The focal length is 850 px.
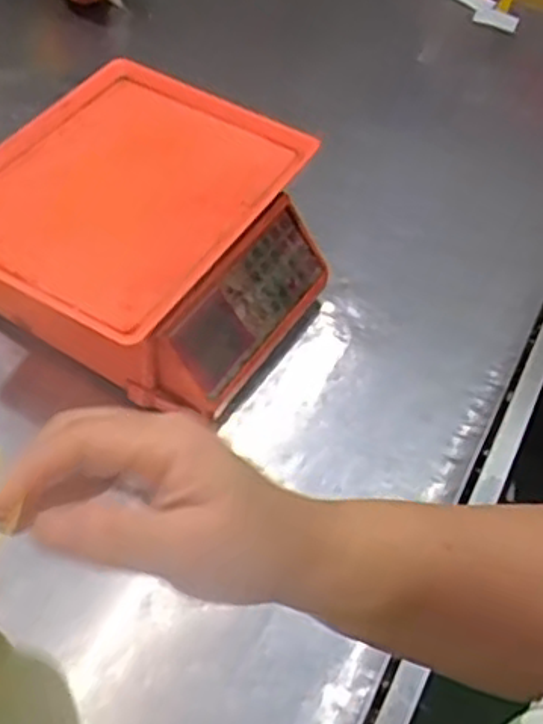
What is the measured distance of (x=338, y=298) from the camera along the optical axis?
83.3cm

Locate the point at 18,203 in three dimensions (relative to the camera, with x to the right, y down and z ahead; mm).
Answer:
(-215, -135, 713)

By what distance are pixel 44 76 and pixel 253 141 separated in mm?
433

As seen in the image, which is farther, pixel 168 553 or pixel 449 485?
pixel 449 485

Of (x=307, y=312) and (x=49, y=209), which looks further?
(x=307, y=312)

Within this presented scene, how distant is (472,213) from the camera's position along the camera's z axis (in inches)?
42.23

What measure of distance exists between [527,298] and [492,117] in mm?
356

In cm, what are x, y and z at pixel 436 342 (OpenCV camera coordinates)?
(15.5, -1.9, 80.6)

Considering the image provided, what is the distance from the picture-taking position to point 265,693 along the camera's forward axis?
598mm

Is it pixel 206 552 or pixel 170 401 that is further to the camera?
pixel 170 401

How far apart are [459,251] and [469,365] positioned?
6.17 inches

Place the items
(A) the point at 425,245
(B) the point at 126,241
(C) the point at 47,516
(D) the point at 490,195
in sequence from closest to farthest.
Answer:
(C) the point at 47,516
(B) the point at 126,241
(A) the point at 425,245
(D) the point at 490,195

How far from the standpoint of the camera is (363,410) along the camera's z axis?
0.752 meters

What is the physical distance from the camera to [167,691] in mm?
592

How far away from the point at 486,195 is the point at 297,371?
1.509 ft

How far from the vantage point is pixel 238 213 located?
72.9cm

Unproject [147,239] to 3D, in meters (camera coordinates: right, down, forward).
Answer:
(-0.104, -0.103, 0.706)

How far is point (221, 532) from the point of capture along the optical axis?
32.4 centimetres

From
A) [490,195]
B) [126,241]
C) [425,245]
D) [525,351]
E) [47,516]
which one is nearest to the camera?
[47,516]

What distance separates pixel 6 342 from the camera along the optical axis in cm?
76.5

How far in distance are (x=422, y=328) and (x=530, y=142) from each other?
1.328ft

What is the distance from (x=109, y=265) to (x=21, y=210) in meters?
0.096

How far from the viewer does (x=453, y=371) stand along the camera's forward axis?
2.587 ft
